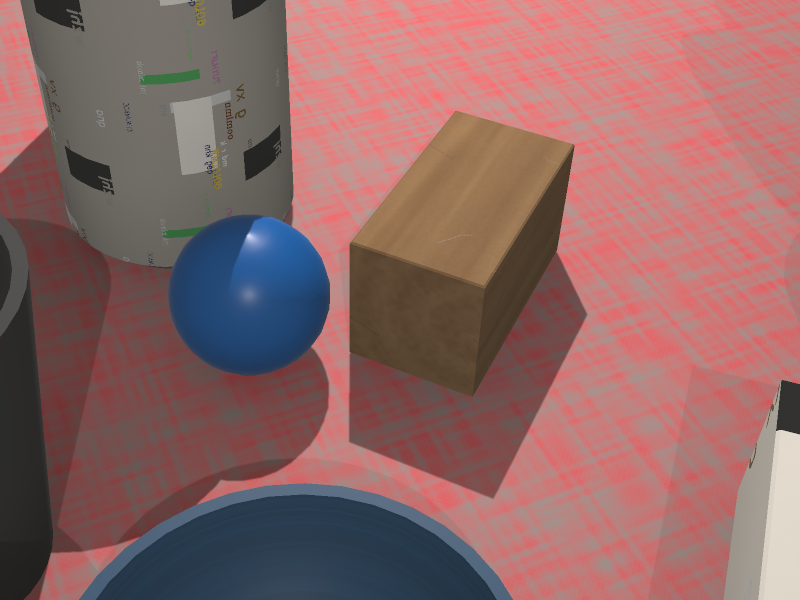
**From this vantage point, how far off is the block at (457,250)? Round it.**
The block at (457,250) appears at a camera distance of 28 centimetres.

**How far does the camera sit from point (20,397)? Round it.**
Point (20,397) sits 21 centimetres from the camera.

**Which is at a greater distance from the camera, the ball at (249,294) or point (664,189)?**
As for the ball at (249,294) and point (664,189), the farther away is point (664,189).

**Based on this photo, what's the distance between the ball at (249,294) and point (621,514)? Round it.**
A straight line from the ball at (249,294) to point (621,514) would be 11 centimetres long.

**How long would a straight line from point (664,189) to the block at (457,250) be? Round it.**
Between point (664,189) and the block at (457,250), the distance is 12 centimetres.

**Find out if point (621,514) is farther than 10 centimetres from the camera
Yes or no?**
yes

